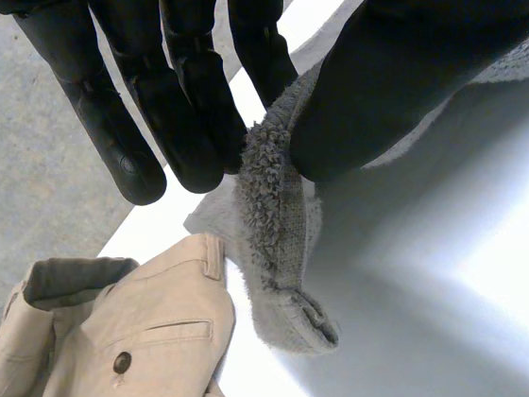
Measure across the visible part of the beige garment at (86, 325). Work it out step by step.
True span ≈ 17.0 cm
Opposite edges: (1, 325), (232, 325)
Span in pixels = 232 − 1 = 231 px
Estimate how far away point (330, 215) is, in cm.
28.8
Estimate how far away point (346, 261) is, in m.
0.25
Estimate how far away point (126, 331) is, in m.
0.29
